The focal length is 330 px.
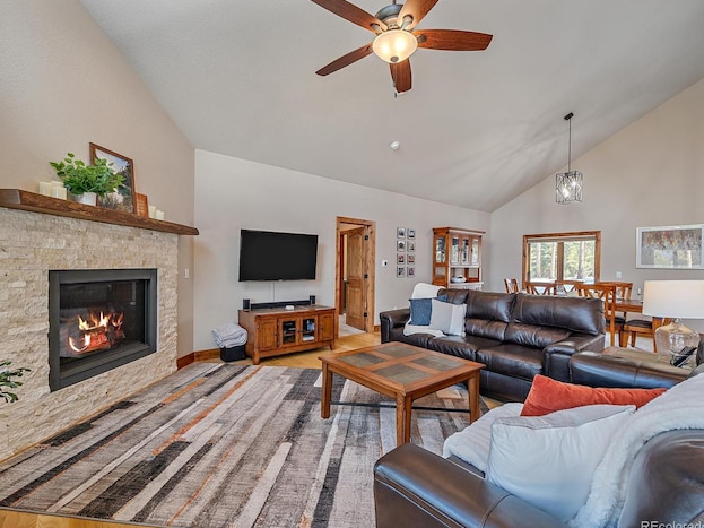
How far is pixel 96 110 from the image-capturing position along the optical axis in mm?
2800

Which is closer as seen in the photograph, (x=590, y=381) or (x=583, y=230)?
(x=590, y=381)

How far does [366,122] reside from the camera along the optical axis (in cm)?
422

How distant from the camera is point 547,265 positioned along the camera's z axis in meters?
7.36

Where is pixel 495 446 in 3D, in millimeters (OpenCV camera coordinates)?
(413, 524, 960)

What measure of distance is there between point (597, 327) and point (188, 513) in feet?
11.2

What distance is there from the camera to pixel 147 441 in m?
2.27

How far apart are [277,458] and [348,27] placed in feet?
11.2

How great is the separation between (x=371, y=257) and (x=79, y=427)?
4337 millimetres

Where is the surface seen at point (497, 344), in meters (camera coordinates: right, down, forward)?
(1.43, 0.79, 3.28)

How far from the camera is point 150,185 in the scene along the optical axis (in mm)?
3457

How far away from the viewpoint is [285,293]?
4837 mm

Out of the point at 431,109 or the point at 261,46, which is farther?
the point at 431,109

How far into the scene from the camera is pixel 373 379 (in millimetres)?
2239

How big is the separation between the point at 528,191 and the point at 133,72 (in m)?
7.47

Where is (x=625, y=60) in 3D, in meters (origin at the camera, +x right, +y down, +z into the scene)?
(3.44, -2.56, 4.20)

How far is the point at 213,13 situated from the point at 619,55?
4.63 metres

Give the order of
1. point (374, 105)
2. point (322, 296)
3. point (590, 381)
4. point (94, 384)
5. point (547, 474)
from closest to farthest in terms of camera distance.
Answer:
1. point (547, 474)
2. point (590, 381)
3. point (94, 384)
4. point (374, 105)
5. point (322, 296)

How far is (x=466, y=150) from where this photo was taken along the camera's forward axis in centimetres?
531

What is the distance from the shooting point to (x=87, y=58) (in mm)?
2687

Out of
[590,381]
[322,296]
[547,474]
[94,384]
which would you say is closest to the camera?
[547,474]

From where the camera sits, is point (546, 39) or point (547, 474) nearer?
point (547, 474)

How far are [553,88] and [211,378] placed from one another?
17.7 ft
